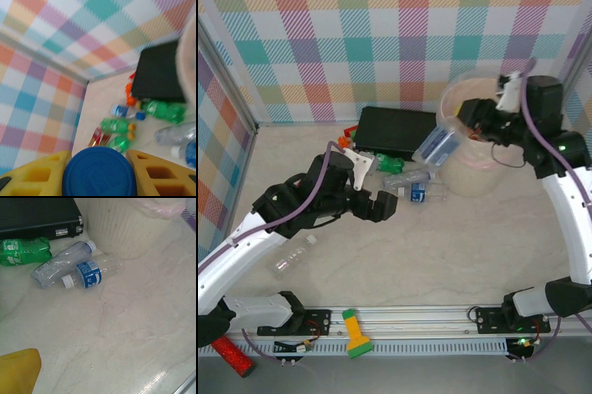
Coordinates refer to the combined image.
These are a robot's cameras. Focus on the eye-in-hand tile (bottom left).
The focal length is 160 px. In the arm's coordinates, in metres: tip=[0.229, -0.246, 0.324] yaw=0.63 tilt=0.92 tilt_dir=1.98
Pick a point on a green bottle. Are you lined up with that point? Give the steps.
Green bottle: at (19, 251)
Going straight down, the gripper lands at: (82, 367)
Gap right in the image ≈ -0.167 m
Gap up in the image ≈ 0.237 m
Image right, in the arm's axes = (cos(yaw), sin(yaw)) = (cos(0.63), sin(0.63)) = (0.808, 0.589)
Image up, in the arm's axes = (-sin(yaw), cos(yaw)) = (-0.589, 0.808)
Move = gap right × image right + gap up × image up = -0.167 × (0.808, 0.589) + 0.237 × (-0.589, 0.808) = (-0.275, 0.093) m
Target = tip + move = (0.229, -0.246) + (-0.275, 0.093) = (-0.046, -0.153) m
Distance to move = √((-0.275)² + 0.093²) = 0.290 m
Lined up (within 0.02 m)? 0.290 ≥ 0.02, so no
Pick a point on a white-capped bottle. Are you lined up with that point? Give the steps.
White-capped bottle: at (90, 274)
Going straight down, the gripper lands at: (82, 367)
Gap right in the image ≈ -0.004 m
Gap up in the image ≈ 0.201 m
Image right, in the arm's axes = (cos(yaw), sin(yaw)) = (cos(0.63), sin(0.63)) = (0.808, 0.589)
Image up, in the arm's axes = (-sin(yaw), cos(yaw)) = (-0.589, 0.808)
Move = gap right × image right + gap up × image up = -0.004 × (0.808, 0.589) + 0.201 × (-0.589, 0.808) = (-0.122, 0.160) m
Target = tip + move = (0.229, -0.246) + (-0.122, 0.160) = (0.107, -0.086) m
Distance to move = √((-0.122)² + 0.160²) = 0.201 m
Lined up (within 0.02 m)? 0.201 ≥ 0.02, so no
